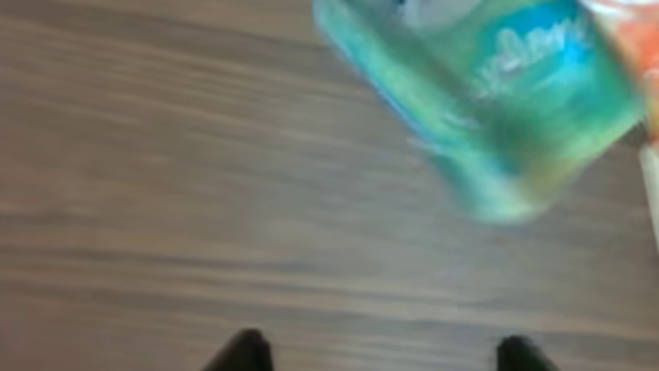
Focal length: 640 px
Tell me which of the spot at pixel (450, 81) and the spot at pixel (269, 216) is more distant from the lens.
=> spot at pixel (269, 216)
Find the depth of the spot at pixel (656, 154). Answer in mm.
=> 186
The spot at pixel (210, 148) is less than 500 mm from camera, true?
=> Yes.
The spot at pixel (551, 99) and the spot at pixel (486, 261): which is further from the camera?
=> spot at pixel (486, 261)
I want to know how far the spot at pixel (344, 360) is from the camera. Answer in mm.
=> 277
